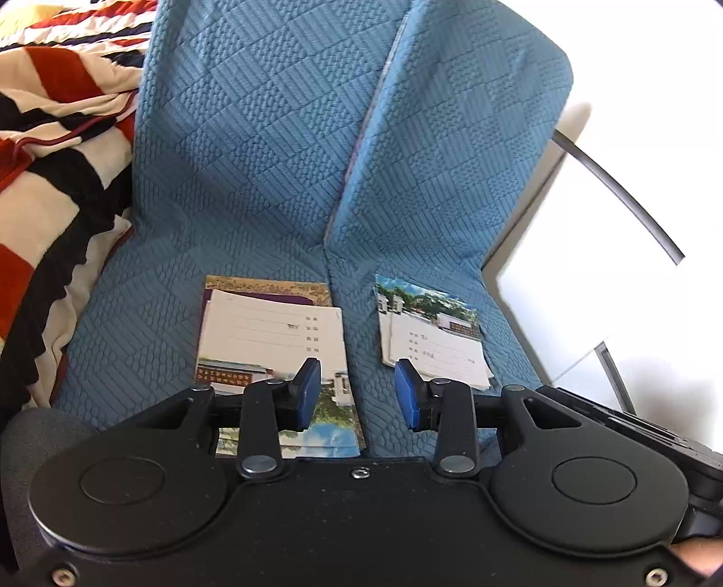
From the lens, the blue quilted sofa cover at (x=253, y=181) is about 50.5 cm away.
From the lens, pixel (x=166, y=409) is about 7.9 cm away.
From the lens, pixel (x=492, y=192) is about 60.4 cm away.
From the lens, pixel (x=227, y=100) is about 40.4 cm away.
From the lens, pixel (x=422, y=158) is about 51.9 cm away.
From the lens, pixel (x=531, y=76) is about 44.9 cm away.
